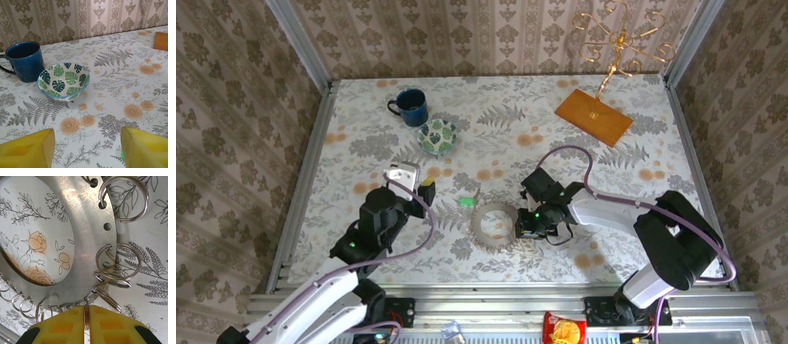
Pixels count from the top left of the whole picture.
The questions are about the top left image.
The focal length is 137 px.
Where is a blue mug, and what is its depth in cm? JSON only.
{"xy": [24, 61], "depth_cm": 33.5}
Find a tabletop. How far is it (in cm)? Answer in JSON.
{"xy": [154, 91], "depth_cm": 35.7}
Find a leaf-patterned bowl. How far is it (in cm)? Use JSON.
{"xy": [63, 80], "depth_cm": 37.3}
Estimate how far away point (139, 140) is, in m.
0.070
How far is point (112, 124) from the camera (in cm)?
29.2
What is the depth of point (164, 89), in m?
0.361
